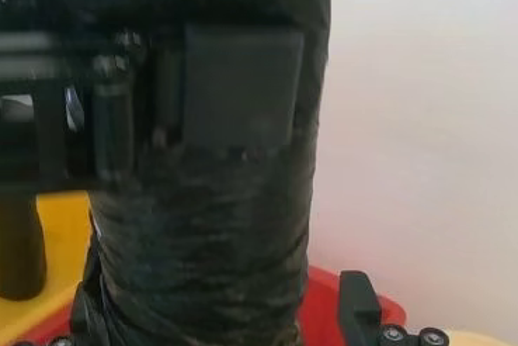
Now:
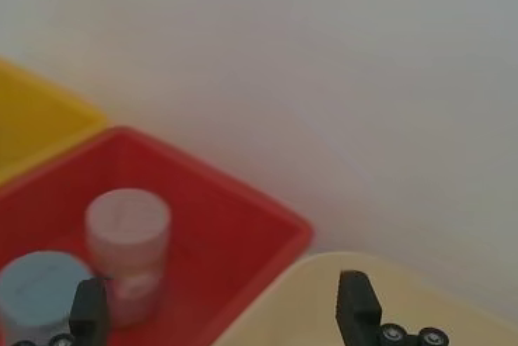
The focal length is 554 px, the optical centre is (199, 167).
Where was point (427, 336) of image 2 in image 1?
on the gripper
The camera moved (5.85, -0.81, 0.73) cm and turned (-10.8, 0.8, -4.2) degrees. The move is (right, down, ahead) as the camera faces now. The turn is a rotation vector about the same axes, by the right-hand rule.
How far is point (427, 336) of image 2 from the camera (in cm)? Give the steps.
Same point in image 1: it moves with the camera, so can't triangulate
Depth ≈ 14.5 cm
